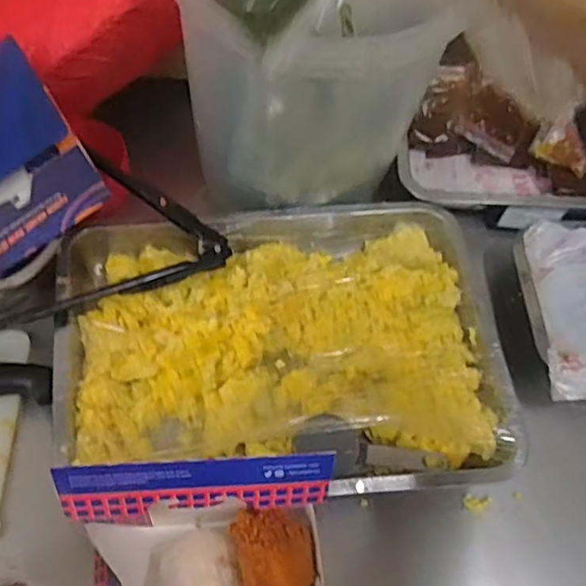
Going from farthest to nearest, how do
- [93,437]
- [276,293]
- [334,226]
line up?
1. [334,226]
2. [276,293]
3. [93,437]

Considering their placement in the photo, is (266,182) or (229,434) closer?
(229,434)

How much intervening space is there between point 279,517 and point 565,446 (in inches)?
11.23

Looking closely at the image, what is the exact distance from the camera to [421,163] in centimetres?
74.5

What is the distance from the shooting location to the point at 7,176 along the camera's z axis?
0.536 m

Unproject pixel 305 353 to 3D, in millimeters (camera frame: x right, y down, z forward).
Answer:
(11, 59, 574)

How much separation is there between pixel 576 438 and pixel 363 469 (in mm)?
207

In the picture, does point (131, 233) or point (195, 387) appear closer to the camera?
point (195, 387)

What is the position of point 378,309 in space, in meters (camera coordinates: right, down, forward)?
(0.079, 0.019, 0.582)

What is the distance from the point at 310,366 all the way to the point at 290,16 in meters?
0.328

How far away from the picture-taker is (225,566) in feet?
1.338

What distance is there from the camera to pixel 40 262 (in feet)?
1.769

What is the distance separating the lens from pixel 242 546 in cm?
40.7

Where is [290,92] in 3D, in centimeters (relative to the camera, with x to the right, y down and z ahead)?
(-0.5, -17.4, 58.2)

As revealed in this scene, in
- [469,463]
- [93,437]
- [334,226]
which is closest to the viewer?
[93,437]

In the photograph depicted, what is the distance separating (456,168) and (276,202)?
0.244 m

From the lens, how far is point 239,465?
14.25 inches

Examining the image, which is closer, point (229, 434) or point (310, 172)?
point (229, 434)

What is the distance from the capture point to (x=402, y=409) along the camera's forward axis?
0.552 m

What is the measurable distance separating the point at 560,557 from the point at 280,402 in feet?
0.924

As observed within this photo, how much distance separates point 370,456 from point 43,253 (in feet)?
1.125

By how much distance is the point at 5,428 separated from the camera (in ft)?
1.644

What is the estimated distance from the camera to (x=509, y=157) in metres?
0.752
